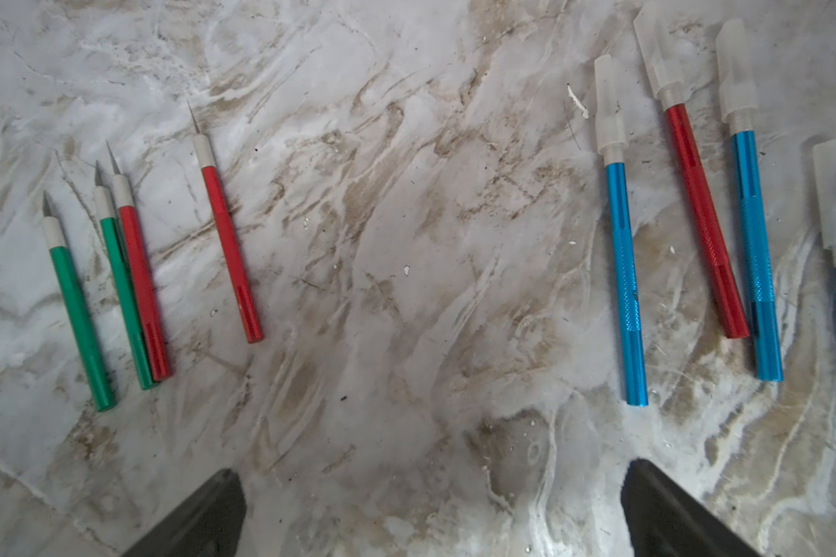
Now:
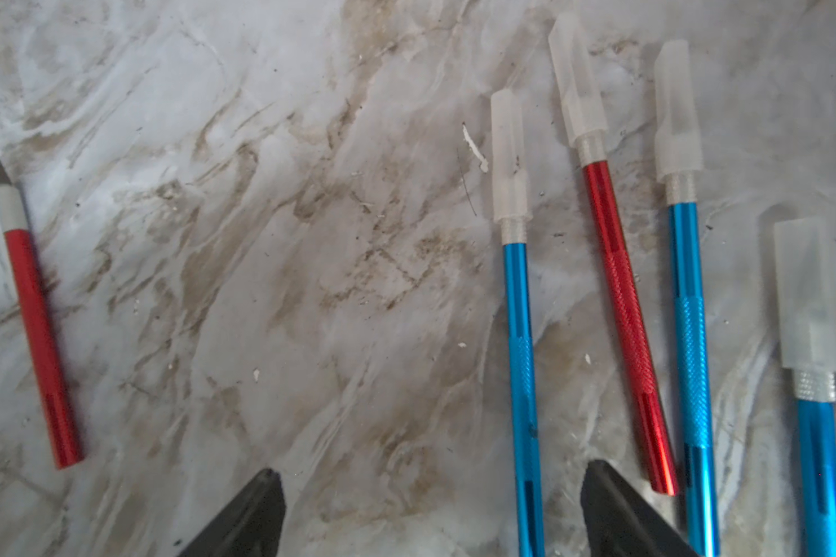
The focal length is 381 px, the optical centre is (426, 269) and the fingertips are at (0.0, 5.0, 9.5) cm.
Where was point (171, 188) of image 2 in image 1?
[333, 135]
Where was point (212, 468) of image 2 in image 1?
[371, 340]
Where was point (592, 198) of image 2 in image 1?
[673, 131]
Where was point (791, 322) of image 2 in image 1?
[829, 212]
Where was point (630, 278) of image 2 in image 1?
[705, 185]
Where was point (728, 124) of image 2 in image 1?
[773, 80]
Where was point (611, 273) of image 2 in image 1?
[690, 183]
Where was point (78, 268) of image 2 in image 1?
[256, 196]
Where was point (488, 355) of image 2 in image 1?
[593, 249]
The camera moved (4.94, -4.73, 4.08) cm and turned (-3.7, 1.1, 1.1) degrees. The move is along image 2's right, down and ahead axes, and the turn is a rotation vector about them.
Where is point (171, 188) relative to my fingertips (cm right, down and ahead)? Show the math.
In image 1: (333, 135)
Lens distortion: small
Corrected for the turn = (333, 135) rotated by (3.7, -1.1, -1.1) degrees = (320, 108)
Shift in x = 320 - 171 = 149 px
Pixels from centre = 320 - 426 = -106 px
Depth = (focal length * move right - pixels from centre * move ahead) / shift = (381 * 4.94 - (-106) * 4.08) / 149 = (1882.14 - (-432.48)) / 149 = 2314.62 / 149 = 15.5 cm
Right of the camera ≈ -10.4 cm
Down from the camera ≈ -3.1 cm
From the fingertips = (right, down, depth) - fingertips = (-10.4, -3.1, 15.5) - (0.0, 5.0, 9.5) = (-10.4, -8.1, 6.0) cm
If I closed now, would that point be between the fingertips? no
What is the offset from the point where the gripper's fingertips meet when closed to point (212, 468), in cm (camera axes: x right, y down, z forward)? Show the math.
In image 1: (371, 340)
Lens distortion: small
Corrected for the turn = (371, 340) rotated by (3.7, -1.1, -1.1) degrees = (365, 316)
Shift in x = 365 - 212 = 153 px
Pixels from centre = 365 - 426 = -61 px
Depth = (focal length * move right - pixels from centre * move ahead) / shift = (381 * 4.94 - (-61) * 4.08) / 153 = (1882.14 - (-248.88)) / 153 = 2131.02 / 153 = 13.9 cm
Right of the camera ≈ -7.8 cm
Down from the camera ≈ 6.8 cm
From the fingertips = (right, down, depth) - fingertips = (-7.8, 6.8, 13.9) - (0.0, 5.0, 9.5) = (-7.8, 1.8, 4.4) cm
If I closed now, would that point be between the fingertips? no
